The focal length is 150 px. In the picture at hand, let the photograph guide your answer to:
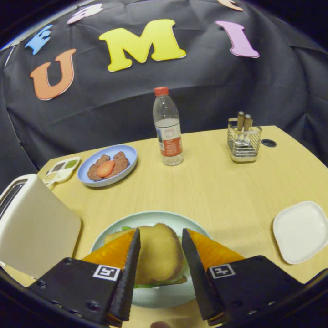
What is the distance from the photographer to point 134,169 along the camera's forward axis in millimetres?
439

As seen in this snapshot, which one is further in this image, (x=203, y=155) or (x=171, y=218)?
(x=203, y=155)

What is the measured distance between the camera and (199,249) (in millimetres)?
95

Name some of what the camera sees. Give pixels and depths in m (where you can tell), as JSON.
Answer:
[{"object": "small divided dish", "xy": [62, 169], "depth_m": 0.488}, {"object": "pale green plate", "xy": [157, 296]}, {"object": "white square tray", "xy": [302, 232]}, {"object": "upright clear water bottle", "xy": [167, 127]}, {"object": "blue plate", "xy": [128, 157], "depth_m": 0.484}, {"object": "wire holder", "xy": [243, 143]}]

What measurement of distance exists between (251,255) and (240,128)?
304 millimetres

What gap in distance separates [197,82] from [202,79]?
30 millimetres

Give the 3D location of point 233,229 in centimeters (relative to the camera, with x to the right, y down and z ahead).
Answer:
(12.3, 13.0, 21.3)

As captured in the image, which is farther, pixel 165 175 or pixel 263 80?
pixel 263 80

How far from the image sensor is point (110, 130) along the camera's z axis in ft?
2.257

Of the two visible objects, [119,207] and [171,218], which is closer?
[171,218]

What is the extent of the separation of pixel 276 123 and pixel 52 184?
117.0cm

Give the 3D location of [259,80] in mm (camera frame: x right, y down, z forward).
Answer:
(493, -497, 502)

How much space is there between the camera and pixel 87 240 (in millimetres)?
234

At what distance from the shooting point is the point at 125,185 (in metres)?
0.379

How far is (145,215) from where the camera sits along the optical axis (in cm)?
25.5

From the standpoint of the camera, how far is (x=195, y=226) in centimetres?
20.6

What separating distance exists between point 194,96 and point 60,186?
69.5cm

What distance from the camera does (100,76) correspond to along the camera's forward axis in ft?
1.705
